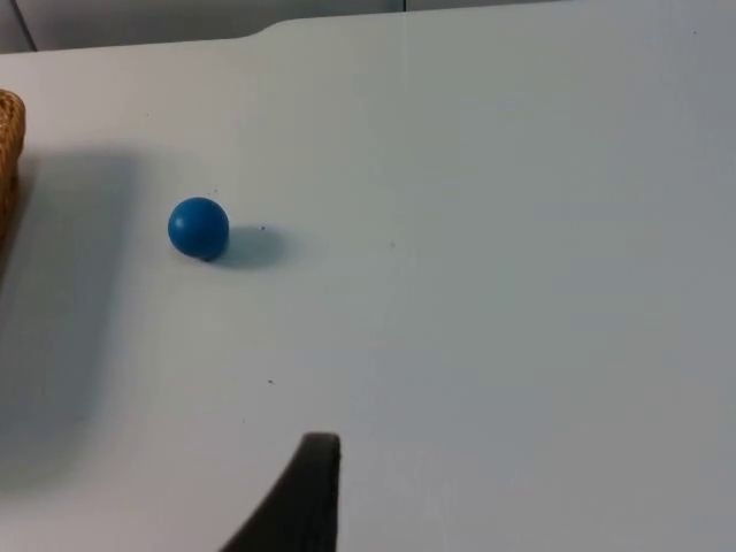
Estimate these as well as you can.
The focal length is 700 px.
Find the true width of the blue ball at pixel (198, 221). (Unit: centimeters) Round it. ~4 centimeters.
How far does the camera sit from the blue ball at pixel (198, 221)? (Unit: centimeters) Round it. ~48 centimeters.
